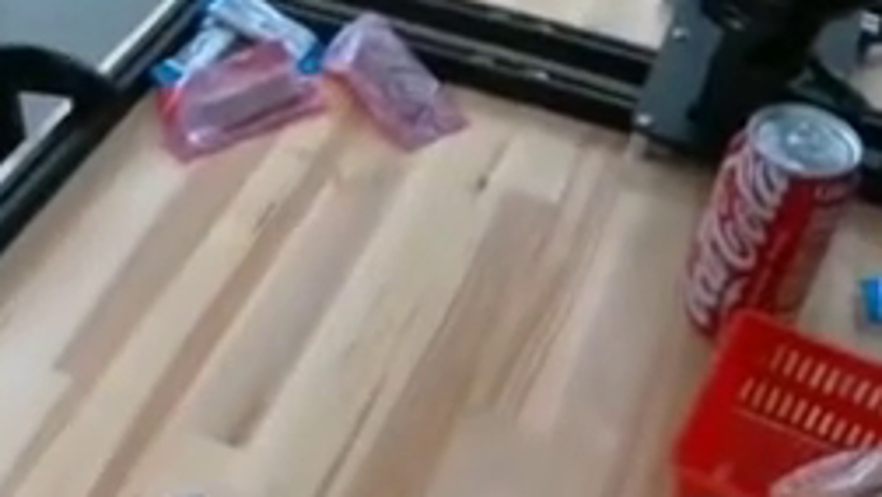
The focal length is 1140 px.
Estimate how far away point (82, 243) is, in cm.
64.9
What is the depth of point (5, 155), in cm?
73.7
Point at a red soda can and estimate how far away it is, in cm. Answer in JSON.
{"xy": [782, 194], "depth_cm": 53.8}
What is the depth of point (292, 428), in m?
0.573
